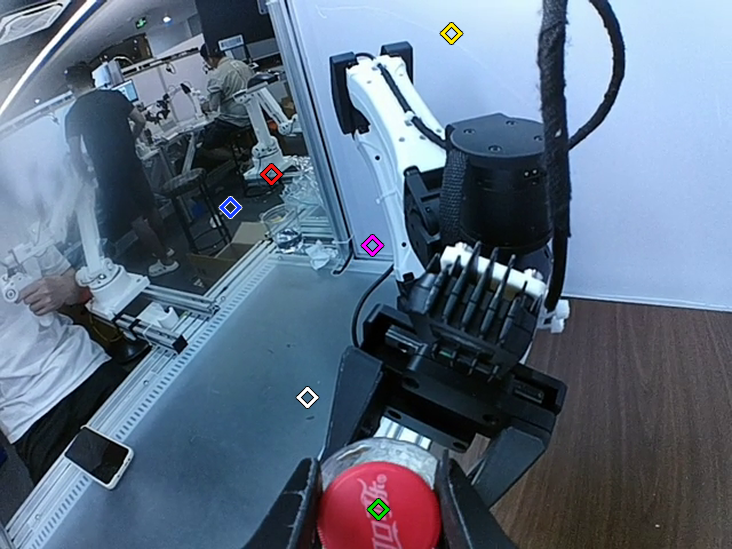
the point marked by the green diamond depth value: 7.6 cm.
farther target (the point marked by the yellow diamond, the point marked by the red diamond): The point marked by the red diamond.
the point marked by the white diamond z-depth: 53.6 cm.
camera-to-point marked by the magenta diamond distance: 77.3 cm.
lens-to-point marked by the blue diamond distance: 330.2 cm.
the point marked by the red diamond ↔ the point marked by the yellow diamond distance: 89.9 cm.
